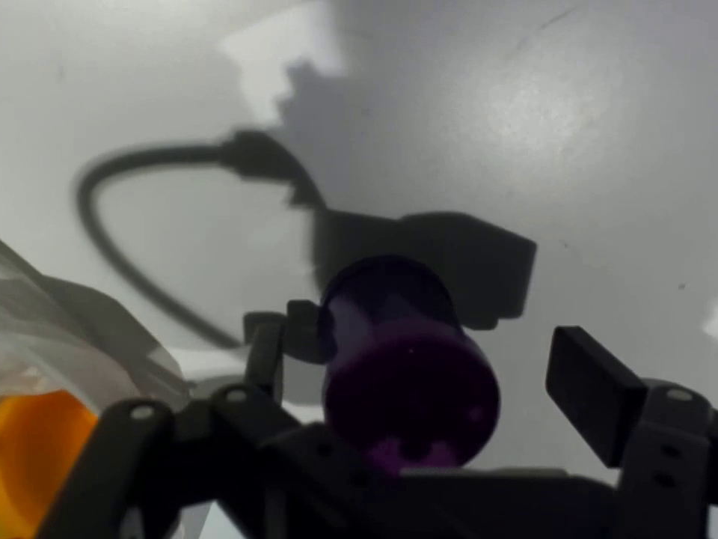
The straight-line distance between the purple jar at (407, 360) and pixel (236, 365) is eight centimetres.
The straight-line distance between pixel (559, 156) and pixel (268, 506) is thirteen centimetres.
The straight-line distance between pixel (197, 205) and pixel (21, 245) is six centimetres.
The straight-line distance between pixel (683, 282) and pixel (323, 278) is twelve centimetres.
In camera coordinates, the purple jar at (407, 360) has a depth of thirteen centimetres.
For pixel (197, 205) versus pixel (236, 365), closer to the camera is pixel (197, 205).
